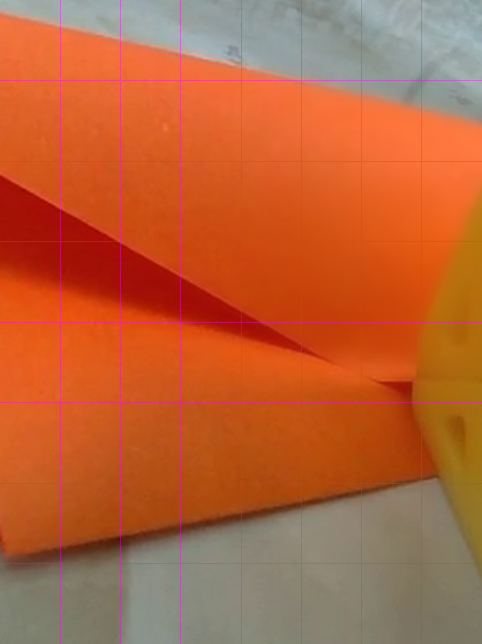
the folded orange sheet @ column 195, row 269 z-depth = 9.7 cm
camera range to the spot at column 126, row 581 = 5.9 cm
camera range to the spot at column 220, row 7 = 21.7 cm
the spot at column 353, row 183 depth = 13.3 cm
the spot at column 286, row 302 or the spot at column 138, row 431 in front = the spot at column 138, row 431
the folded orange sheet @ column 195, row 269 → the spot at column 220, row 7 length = 14.2 cm
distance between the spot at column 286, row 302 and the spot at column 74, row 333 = 2.9 cm
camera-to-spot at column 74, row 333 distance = 7.9 cm
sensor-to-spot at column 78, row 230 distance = 9.5 cm
